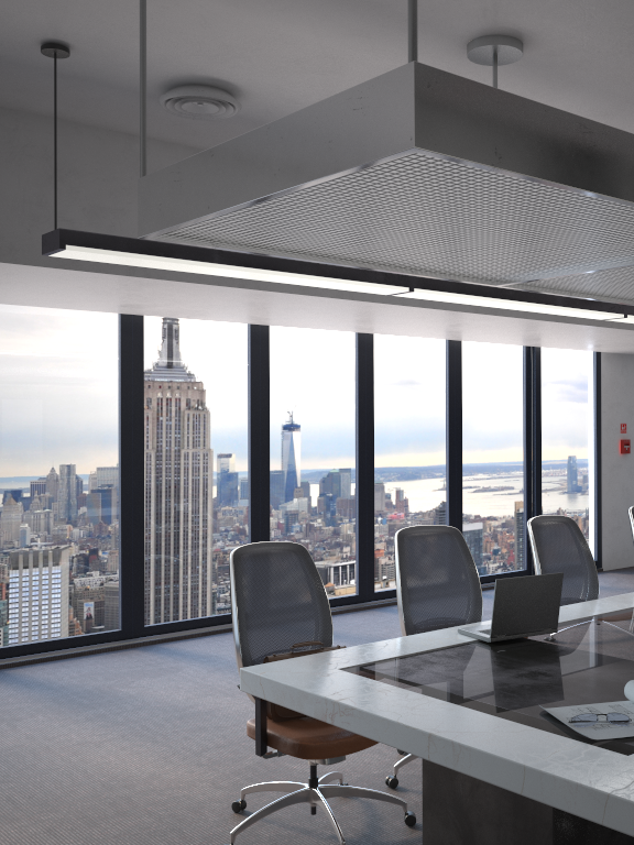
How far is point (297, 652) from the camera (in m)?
4.07
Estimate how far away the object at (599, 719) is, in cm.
301.8
